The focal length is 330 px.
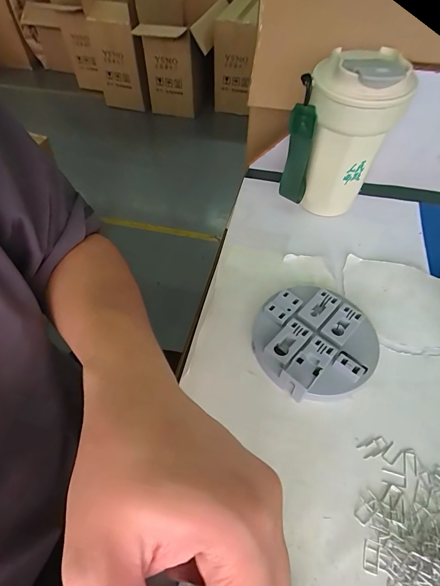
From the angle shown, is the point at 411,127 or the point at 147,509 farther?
the point at 411,127

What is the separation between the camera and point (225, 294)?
32.2cm

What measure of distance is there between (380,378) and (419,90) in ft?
0.930

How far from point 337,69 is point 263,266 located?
0.607 feet

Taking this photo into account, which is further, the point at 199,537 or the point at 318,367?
the point at 318,367

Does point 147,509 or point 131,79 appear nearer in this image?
point 147,509

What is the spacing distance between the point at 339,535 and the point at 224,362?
0.460 ft

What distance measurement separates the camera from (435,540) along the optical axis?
0.207 m

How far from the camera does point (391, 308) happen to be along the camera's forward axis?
12.22 inches

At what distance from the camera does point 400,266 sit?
0.338 m

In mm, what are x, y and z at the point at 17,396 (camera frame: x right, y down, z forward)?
(-148, 76, 239)

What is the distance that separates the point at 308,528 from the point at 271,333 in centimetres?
13.6

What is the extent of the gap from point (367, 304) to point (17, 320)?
11.75 inches

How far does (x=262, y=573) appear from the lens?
0.360 feet

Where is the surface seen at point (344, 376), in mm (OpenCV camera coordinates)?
(97, 65, 256)

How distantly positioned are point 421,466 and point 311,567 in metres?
0.103

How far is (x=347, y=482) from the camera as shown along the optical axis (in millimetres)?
230

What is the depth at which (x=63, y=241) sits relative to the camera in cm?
27.1

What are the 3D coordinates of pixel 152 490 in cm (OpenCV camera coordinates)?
(-2.4, 7.0, 11.7)

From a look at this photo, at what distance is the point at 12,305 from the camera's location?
22.9cm

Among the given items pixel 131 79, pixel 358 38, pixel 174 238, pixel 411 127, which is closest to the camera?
pixel 358 38

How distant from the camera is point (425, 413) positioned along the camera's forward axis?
0.260 metres

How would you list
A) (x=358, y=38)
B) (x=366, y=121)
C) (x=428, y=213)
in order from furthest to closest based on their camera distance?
(x=428, y=213)
(x=358, y=38)
(x=366, y=121)
